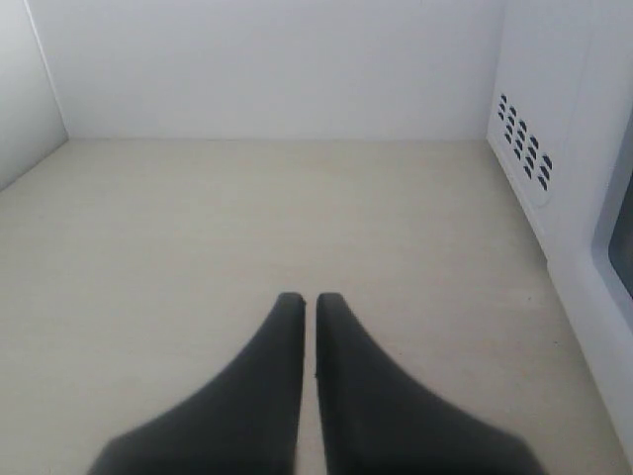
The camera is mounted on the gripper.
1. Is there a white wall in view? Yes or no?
yes
